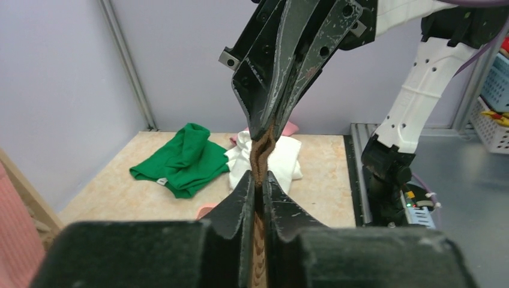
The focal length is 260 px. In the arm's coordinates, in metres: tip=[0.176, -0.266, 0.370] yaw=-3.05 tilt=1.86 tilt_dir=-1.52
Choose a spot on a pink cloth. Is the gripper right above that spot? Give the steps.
Pink cloth: at (21, 250)
Where the gripper would land: below the image
Offset right in the image ≈ -0.199 m
Offset up in the image ≈ 0.011 m
Image right, in the arm's axes = (cos(yaw), sin(yaw)) = (cos(-3.05), sin(-3.05)) = (-0.996, -0.091)
Image up, in the arm's axes = (-sin(yaw), cos(yaw)) = (0.091, -0.996)
Move = offset right × image right + offset up × image up = -0.199 × (-0.996, -0.091) + 0.011 × (0.091, -0.996) = (0.199, 0.007) m
Target = tip + move = (0.176, -0.266) + (0.199, 0.007) = (0.375, -0.259) m
Distance to move = √(0.199² + 0.007²) = 0.199 m
Lined up (within 0.02 m)? 0.199 ≥ 0.02, so no
